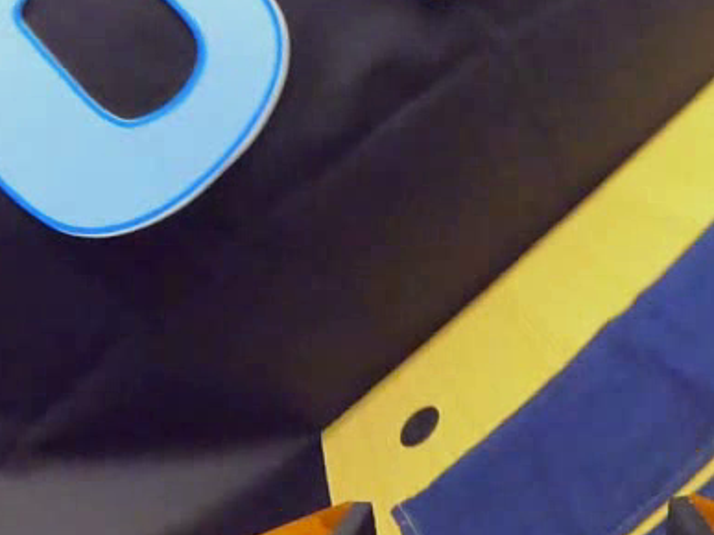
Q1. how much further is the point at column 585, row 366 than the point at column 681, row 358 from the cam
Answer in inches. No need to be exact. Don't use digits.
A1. three inches

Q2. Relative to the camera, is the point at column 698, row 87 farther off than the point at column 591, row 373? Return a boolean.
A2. true

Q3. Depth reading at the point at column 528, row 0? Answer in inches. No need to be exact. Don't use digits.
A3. twenty-two inches

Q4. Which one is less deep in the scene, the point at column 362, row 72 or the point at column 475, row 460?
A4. the point at column 475, row 460

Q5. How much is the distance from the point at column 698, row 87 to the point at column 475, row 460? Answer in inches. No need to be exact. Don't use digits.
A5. twenty-three inches

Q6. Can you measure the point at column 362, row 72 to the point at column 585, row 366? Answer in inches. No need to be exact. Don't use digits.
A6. fifteen inches

